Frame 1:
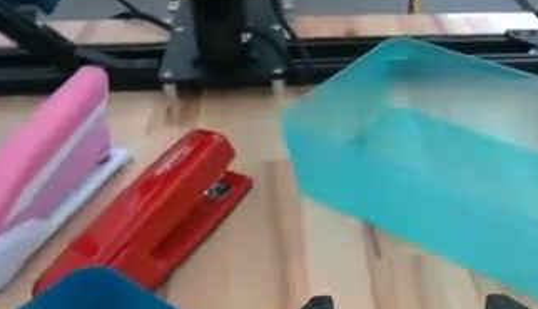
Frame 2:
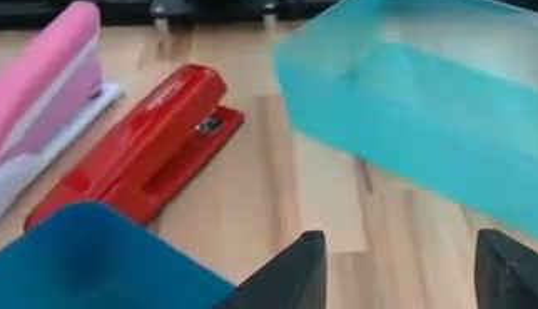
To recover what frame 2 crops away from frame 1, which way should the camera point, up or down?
up
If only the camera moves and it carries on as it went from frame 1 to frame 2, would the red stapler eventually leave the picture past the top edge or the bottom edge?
the top edge
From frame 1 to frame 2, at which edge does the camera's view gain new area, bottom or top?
bottom
